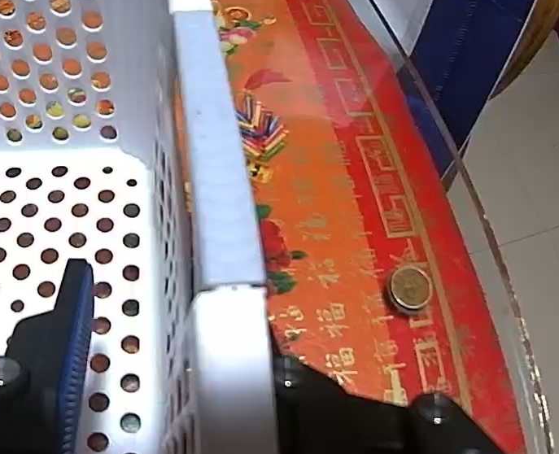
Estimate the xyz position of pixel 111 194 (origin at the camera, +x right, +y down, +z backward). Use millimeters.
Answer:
(-75, -14, -215)

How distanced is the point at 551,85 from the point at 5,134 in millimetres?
1917

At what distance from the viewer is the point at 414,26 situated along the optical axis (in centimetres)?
49.4

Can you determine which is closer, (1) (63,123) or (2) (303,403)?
(2) (303,403)

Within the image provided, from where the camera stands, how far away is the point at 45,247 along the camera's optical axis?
0.192 meters

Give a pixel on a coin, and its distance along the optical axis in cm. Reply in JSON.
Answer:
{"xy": [407, 287], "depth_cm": 22.3}

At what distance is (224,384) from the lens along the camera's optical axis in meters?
0.069

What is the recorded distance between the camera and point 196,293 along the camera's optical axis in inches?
2.97

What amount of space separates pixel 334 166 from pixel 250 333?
19.2 centimetres

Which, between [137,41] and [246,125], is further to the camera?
[246,125]

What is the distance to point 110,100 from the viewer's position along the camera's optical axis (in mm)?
203

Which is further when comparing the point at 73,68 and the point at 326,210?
the point at 326,210

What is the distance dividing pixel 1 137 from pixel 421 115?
23.4 centimetres

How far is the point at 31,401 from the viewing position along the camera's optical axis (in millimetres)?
74

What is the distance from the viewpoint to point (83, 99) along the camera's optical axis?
0.202 meters

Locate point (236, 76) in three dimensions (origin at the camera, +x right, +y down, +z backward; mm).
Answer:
(-24, -87, -281)

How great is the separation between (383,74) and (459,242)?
0.398 ft

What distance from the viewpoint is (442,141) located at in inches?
11.04
